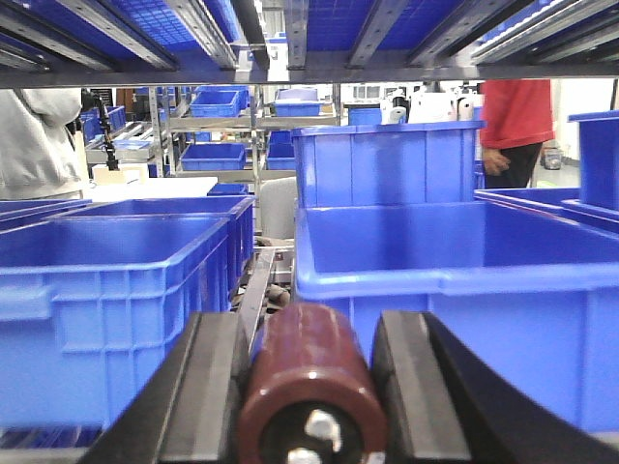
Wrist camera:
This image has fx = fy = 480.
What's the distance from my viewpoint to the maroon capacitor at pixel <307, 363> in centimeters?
Roughly 9.2 cm.
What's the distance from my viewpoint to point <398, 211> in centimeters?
Roughly 81.0 cm.
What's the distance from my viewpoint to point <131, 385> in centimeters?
Roughly 45.8 cm.
